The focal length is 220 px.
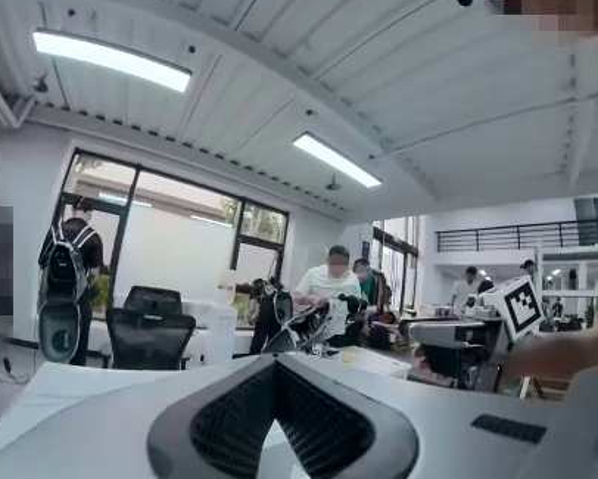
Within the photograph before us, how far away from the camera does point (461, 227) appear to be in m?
5.41

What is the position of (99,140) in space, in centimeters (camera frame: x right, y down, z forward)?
(-262.4, -136.3, 215.0)

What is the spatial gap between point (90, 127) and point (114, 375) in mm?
3247

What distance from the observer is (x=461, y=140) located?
81.84 inches

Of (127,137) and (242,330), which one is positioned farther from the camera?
(242,330)

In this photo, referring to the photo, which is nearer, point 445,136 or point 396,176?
point 445,136

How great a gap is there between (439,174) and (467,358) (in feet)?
10.84

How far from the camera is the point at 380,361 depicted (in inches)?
63.22

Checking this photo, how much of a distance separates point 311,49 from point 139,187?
9.185 feet

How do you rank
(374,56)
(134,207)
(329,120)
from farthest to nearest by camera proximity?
(134,207) > (329,120) > (374,56)

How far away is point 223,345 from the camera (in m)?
2.71

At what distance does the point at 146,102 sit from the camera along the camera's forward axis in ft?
6.12

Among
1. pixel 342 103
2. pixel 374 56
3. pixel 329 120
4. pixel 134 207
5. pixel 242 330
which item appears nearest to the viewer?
pixel 374 56

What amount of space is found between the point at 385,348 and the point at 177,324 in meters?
3.87

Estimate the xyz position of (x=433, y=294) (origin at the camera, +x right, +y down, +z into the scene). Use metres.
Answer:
(3.858, 1.518, 5.826)

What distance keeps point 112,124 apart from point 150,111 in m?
0.73

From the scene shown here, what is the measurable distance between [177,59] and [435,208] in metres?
3.90

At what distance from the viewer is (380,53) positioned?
134.2cm

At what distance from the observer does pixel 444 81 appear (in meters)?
1.45

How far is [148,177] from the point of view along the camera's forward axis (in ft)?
9.03

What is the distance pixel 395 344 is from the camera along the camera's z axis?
3.79 metres

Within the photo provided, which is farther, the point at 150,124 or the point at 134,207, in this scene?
the point at 134,207

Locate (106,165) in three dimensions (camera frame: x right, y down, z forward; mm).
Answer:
(-2655, -1067, 2369)
